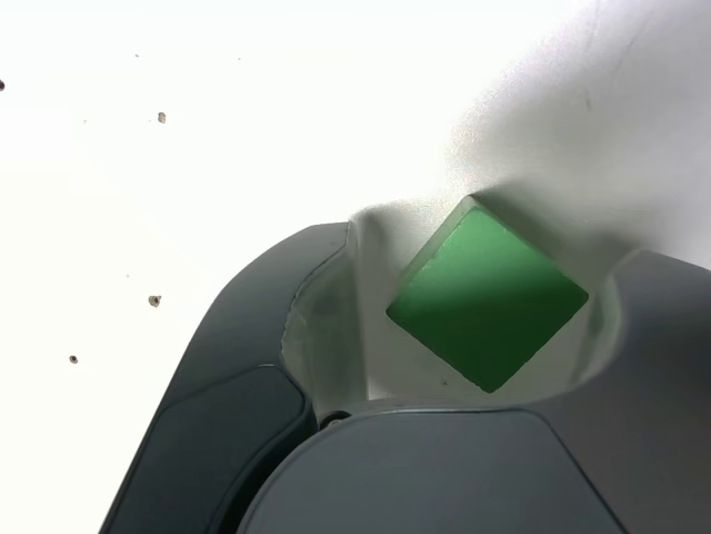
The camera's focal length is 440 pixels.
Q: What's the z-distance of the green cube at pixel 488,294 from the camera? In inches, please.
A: 4.9 in
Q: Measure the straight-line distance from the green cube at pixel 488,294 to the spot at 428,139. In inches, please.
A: 2.3 in
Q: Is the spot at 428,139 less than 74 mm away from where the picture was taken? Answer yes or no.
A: no
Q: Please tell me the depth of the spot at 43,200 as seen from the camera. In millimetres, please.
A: 188 mm
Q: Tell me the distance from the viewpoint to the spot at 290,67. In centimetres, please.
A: 15.4 cm
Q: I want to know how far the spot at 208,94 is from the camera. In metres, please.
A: 0.162 m
